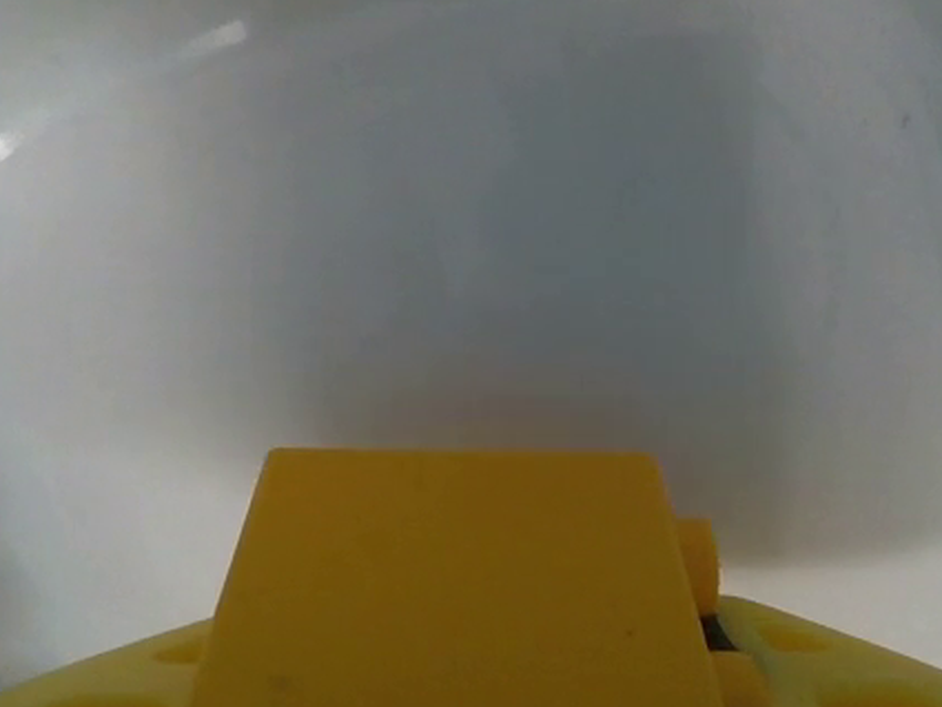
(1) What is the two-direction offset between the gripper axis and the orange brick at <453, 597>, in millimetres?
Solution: left: 2, up: 20
